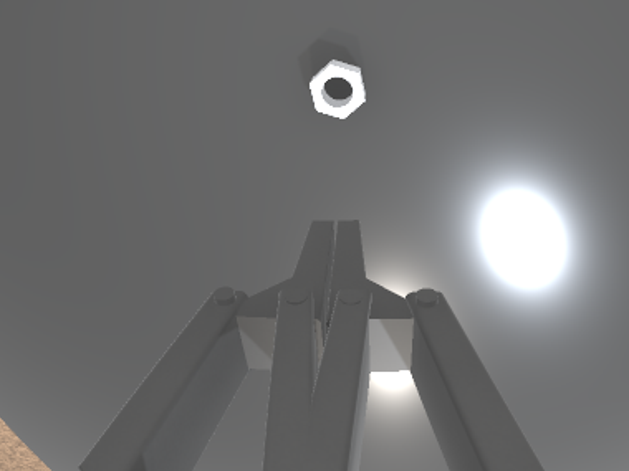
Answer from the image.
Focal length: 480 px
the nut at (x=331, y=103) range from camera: 24.5 centimetres.
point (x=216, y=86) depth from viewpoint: 25.6 centimetres.
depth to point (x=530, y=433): 39.9 centimetres.
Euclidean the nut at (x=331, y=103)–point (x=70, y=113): 16.9 centimetres.
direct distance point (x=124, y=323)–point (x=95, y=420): 18.3 centimetres.
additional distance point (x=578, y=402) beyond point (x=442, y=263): 6.9 centimetres.
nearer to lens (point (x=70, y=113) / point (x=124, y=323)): Point (x=70, y=113).
